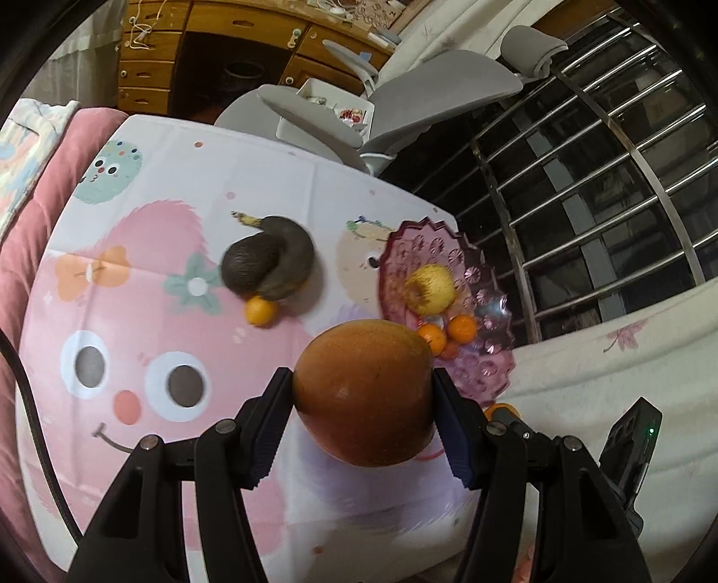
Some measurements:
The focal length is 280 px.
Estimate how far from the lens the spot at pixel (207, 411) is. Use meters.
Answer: 0.225
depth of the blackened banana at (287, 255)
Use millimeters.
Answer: 265
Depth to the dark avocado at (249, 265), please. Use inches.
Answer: 9.4
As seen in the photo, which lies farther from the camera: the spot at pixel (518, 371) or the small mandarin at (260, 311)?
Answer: spot at pixel (518, 371)
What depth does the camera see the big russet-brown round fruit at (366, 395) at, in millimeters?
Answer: 84
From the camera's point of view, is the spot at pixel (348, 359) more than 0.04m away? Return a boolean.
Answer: True
